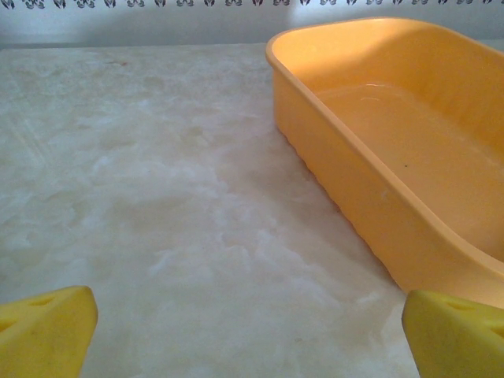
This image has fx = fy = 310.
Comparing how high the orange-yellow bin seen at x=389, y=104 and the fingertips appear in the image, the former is higher.
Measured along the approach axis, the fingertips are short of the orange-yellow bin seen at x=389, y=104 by 9 in.
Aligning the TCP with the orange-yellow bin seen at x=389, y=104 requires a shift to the right.
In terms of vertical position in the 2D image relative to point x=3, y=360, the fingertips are further up.
